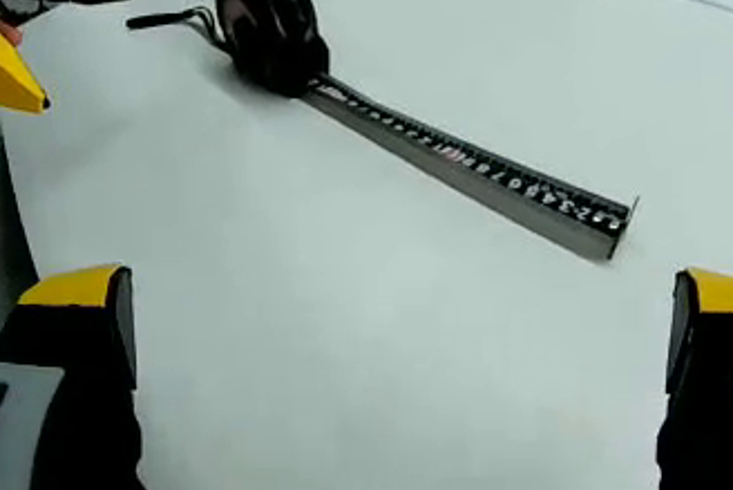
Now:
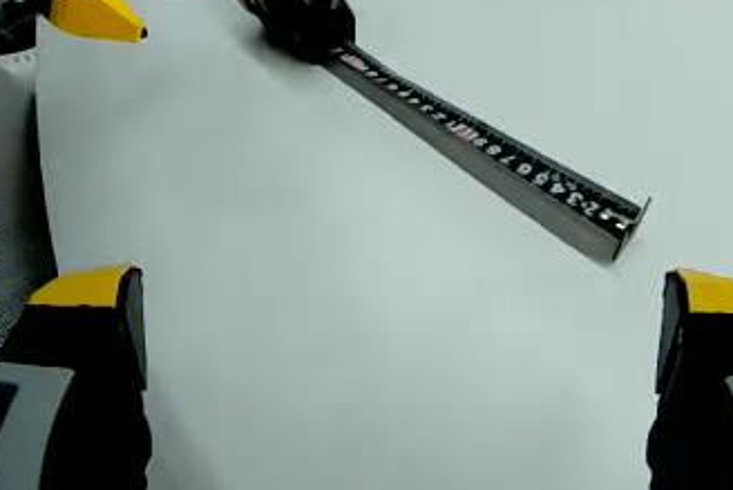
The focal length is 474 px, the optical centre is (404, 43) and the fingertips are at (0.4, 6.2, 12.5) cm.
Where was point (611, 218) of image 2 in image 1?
[603, 220]
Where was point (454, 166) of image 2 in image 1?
[440, 184]
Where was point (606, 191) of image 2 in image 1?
[596, 196]
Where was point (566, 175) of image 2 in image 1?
[555, 185]
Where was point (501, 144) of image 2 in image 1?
[489, 162]
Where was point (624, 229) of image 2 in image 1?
[617, 228]
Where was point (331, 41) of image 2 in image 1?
[307, 73]
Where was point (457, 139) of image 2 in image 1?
[443, 160]
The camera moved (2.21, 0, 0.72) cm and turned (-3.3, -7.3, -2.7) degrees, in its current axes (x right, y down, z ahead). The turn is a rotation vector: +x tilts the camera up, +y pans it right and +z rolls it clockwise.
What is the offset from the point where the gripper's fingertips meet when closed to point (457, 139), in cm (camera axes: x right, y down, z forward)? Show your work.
In image 1: (443, 160)
Lens distortion: small
Corrected for the turn = (443, 160) rotated by (3.3, 7.3, 2.7) degrees = (499, 136)
Shift in x = 499 - 457 = 42 px
Pixels from centre = 499 - 404 = 95 px
Depth = (focal length * move right - pixels from centre * move ahead) / shift = (474 * 2.21 - 95 * 0.72) / 42 = (1047.54 - 68.4) / 42 = 979.14 / 42 = 23.3 cm
Right of the camera ≈ 2.6 cm
Down from the camera ≈ 4.9 cm
From the fingertips = (right, down, depth) - fingertips = (2.6, 4.9, 23.3) - (0.4, 6.2, 12.5) = (2.2, -1.3, 10.8) cm
Would the fingertips close on that exact spot? no
